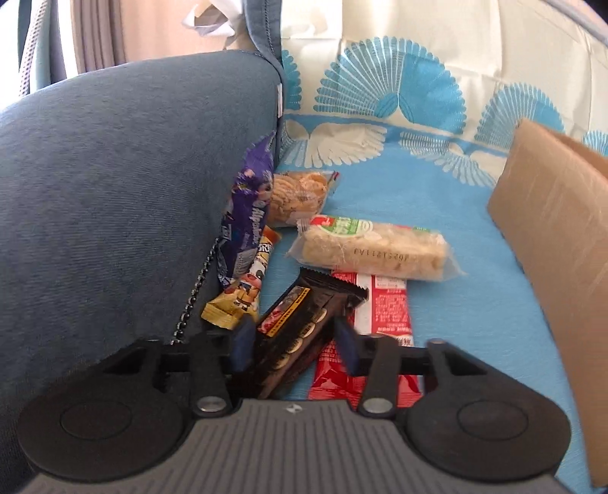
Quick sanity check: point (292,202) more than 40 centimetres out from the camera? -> No
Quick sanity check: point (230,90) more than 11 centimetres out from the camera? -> Yes
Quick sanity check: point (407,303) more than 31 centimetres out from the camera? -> No
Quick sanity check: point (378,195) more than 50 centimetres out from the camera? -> No
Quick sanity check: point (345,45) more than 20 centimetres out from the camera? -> Yes
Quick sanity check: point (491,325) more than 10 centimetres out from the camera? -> Yes
